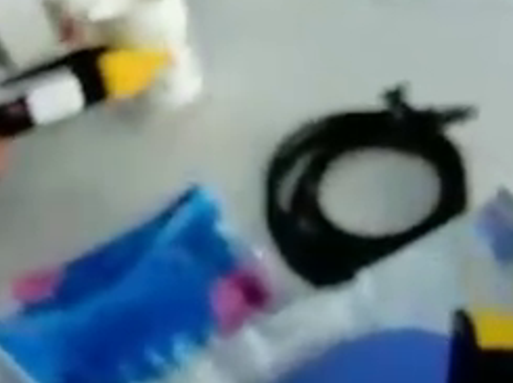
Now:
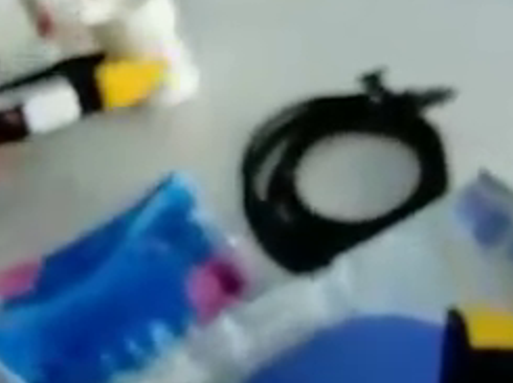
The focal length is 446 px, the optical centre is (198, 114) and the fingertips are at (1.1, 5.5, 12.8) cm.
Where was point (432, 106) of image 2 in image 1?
[453, 123]
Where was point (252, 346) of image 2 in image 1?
[275, 358]
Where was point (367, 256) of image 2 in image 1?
[389, 271]
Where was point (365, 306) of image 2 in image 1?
[386, 320]
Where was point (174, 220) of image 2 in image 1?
[200, 232]
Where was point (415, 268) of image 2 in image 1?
[436, 283]
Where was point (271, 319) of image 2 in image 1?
[294, 331]
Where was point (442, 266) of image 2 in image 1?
[462, 282]
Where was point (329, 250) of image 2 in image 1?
[353, 264]
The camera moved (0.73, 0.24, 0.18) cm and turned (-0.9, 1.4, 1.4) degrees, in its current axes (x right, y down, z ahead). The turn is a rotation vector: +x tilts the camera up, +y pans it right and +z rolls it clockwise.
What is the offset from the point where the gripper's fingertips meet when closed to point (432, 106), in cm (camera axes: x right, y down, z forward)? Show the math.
Match in image 1: (453, 123)
Lens distortion: too large to triangulate
Estimated depth: about 20.6 cm
Right of the camera: about 12.0 cm
Down from the camera: about -0.4 cm
From the fingertips = (right, down, depth) - fingertips = (12.0, -0.4, 20.6) - (1.1, 5.5, 12.8) = (10.9, -5.9, 7.8) cm
Would the fingertips close on that exact spot? no
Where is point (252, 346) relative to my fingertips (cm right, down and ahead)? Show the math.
Match in image 1: (275, 358)
Lens distortion: too large to triangulate
Estimated depth: about 14.7 cm
Right of the camera: about 2.0 cm
Down from the camera: about 8.5 cm
From the fingertips = (right, down, depth) - fingertips = (2.0, 8.5, 14.7) - (1.1, 5.5, 12.8) = (0.9, 3.0, 1.9) cm
Would the fingertips close on that exact spot? no
